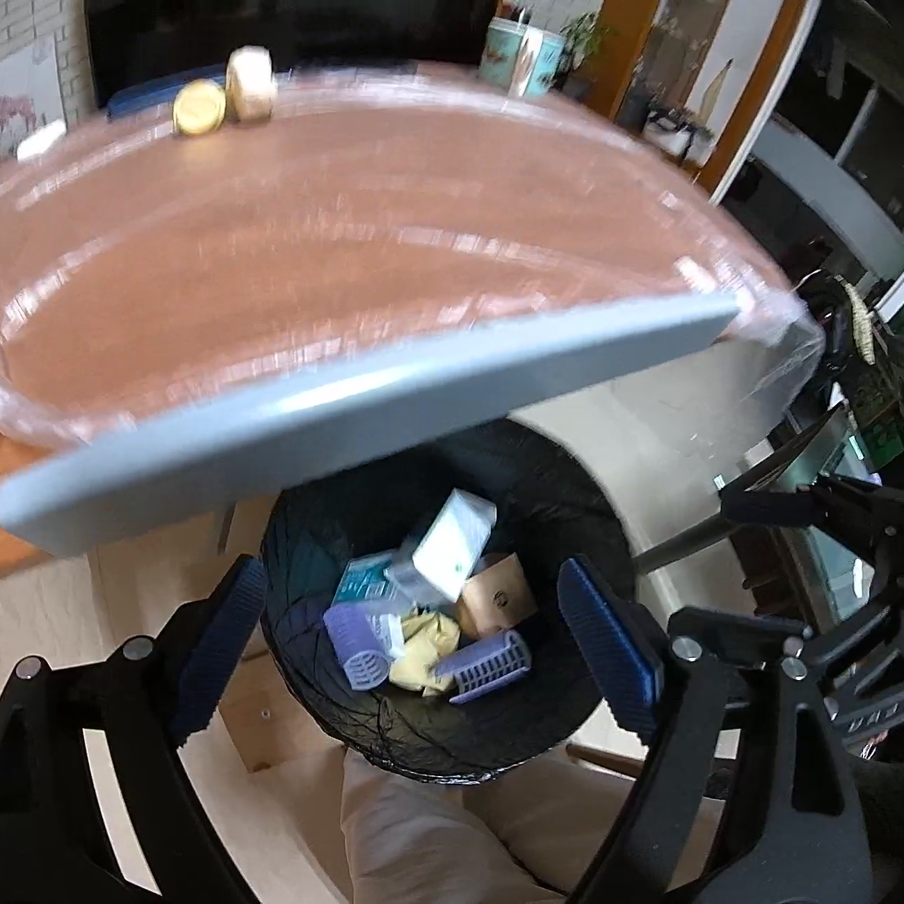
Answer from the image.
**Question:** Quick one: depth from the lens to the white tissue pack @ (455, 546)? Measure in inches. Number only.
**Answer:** 12.6

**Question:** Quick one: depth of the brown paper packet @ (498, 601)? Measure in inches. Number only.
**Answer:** 13.2

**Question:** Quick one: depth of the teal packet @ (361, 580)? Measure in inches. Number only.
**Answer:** 13.9

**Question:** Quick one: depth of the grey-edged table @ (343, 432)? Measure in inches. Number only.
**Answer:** 4.2

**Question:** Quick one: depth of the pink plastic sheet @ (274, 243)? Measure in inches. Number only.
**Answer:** 5.8

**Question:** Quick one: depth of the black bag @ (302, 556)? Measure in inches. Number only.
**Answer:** 11.3

